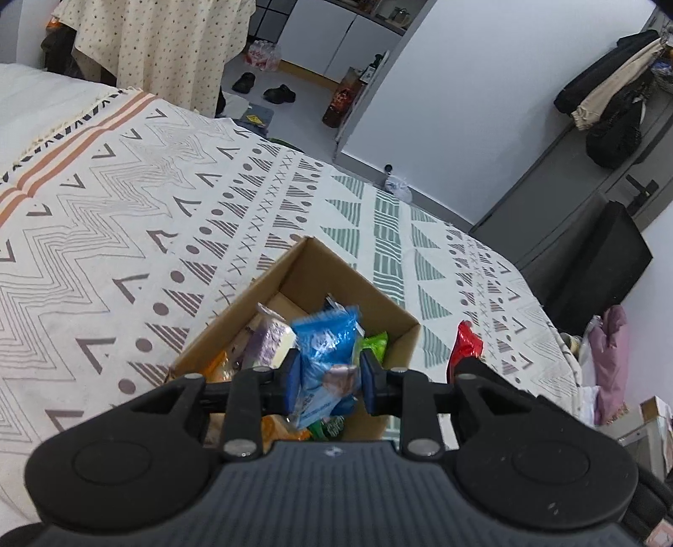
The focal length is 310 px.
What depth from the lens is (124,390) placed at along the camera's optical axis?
230 mm

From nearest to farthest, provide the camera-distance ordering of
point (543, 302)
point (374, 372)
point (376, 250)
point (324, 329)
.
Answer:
point (374, 372) < point (324, 329) < point (376, 250) < point (543, 302)

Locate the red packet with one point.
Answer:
(465, 349)

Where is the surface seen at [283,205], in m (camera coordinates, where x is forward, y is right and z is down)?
(0.494, -0.078, -0.121)

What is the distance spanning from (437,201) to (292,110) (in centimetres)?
105.2

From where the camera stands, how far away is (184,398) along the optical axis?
7.8cm

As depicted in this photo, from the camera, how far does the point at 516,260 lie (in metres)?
1.334

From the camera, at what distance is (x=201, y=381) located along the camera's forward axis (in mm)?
91

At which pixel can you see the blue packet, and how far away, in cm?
[326,341], 13.6 cm

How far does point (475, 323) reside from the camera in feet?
1.729

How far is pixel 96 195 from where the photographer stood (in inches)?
13.28

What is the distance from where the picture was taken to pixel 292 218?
48.3 centimetres

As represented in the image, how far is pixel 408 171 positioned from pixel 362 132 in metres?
0.326

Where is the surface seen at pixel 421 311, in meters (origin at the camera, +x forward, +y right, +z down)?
(0.480, 0.141, 0.048)

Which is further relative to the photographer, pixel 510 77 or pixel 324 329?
pixel 510 77

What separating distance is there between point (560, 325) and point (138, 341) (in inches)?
36.83

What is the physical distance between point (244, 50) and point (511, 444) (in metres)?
3.079

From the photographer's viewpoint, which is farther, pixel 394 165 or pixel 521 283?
pixel 394 165

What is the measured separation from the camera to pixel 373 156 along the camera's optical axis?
60.40 inches
